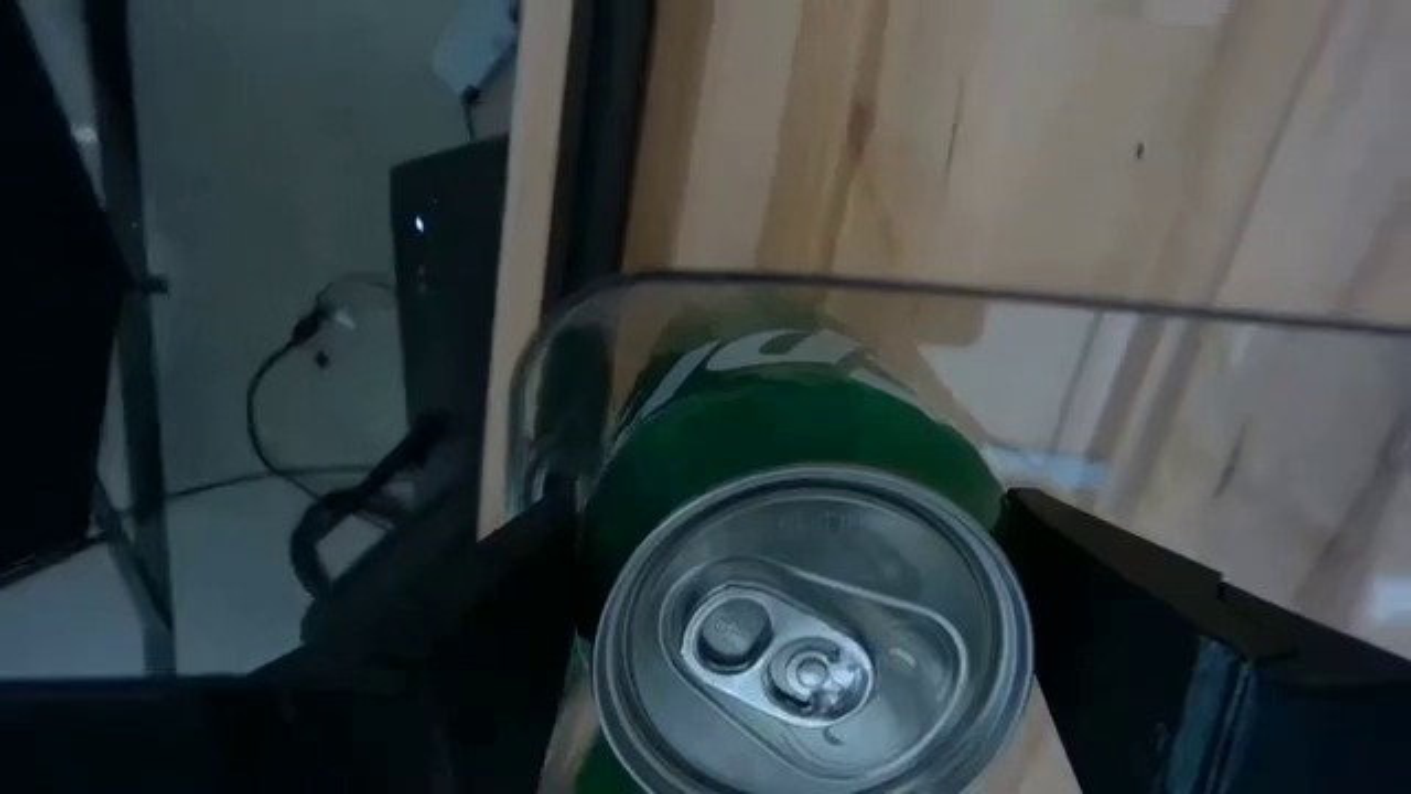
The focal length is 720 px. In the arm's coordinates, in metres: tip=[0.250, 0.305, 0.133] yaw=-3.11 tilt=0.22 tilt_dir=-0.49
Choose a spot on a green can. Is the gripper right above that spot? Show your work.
Green can: at (805, 620)
Where the gripper would land: (776, 528)
Error right in the picture ~ 0.006 m
Error up in the picture ~ 0.000 m
Picture right, in the arm's axes = (cos(yaw), sin(yaw)) = (cos(-3.11), sin(-3.11)) = (-1.000, -0.032)
Picture up, in the arm's axes = (-sin(yaw), cos(yaw)) = (0.032, -1.000)
Move = error right * picture right + error up * picture up = 0.006 * (-1.000, -0.032) + 0.000 * (0.032, -1.000) = (-0.006, 0.000) m
New position = tip + move = (0.250, 0.305) + (-0.006, 0.000) = (0.244, 0.305) m
Length of the move = sqrt((-0.006)**2 + 0.000**2) = 0.006 m
Lined up (within 0.02 m)? 0.006 < 0.02, so yes
